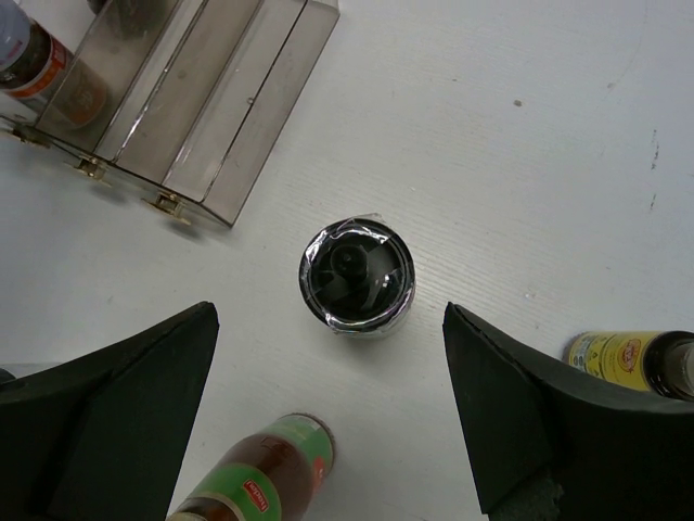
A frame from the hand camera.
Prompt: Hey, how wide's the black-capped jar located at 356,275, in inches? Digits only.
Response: 2.4

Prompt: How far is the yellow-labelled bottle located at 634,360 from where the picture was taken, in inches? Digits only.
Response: 8.4

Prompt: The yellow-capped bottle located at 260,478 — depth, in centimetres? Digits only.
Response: 19.0

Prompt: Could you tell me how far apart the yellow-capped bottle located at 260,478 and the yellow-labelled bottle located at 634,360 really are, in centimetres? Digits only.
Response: 19.3

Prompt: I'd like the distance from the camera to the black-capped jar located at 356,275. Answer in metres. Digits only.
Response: 0.195

